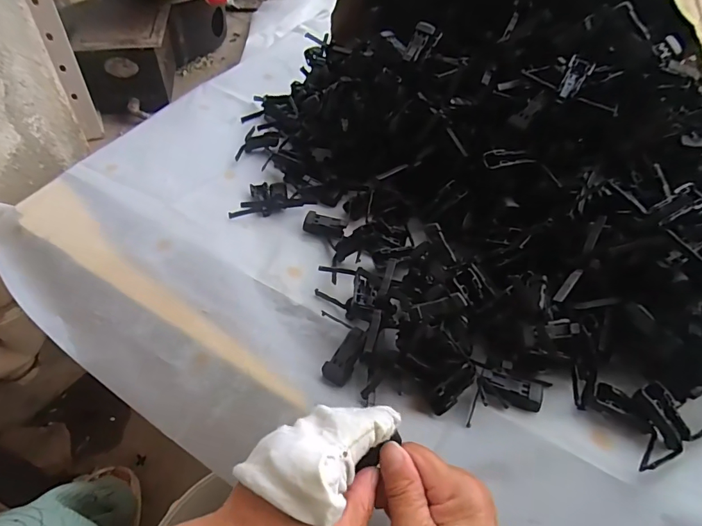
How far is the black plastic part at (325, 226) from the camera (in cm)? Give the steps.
Edge pixels: (303, 220), (343, 231)
Real span ≈ 4.5 cm
Apparent span = √((343 - 303)² + (231 - 220)²) = 41 px
Focal length ≈ 440 px
Depth = focal length × real span / apparent span = 440 × 4.5 / 41 = 48.3 cm
